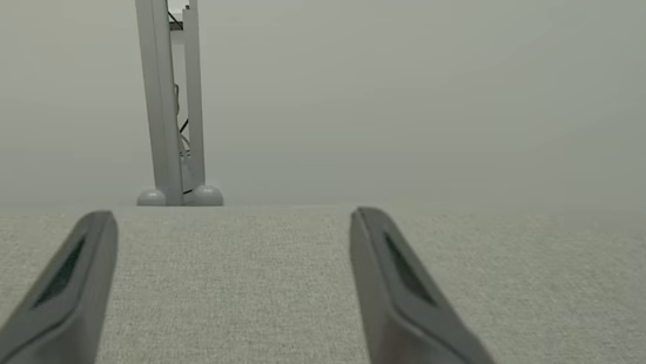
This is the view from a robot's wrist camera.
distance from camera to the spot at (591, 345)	0.324m
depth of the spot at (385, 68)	0.711m
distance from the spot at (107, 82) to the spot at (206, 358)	0.486m
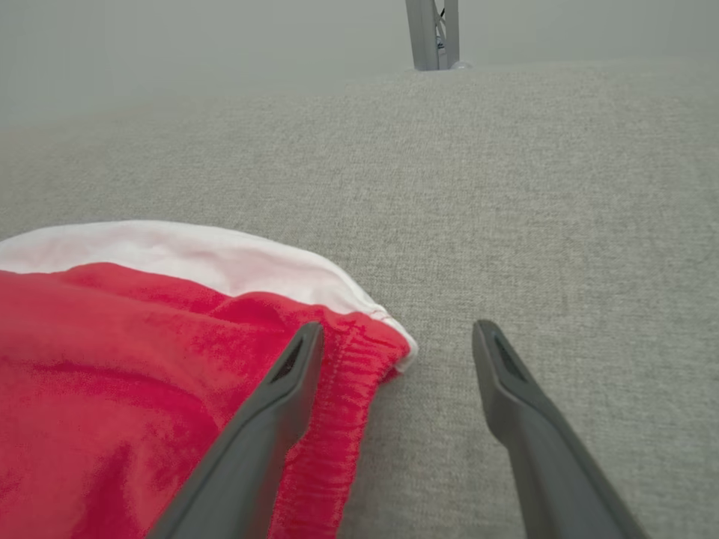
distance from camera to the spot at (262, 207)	0.201m
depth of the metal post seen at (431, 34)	0.535m
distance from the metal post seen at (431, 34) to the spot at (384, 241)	0.495m
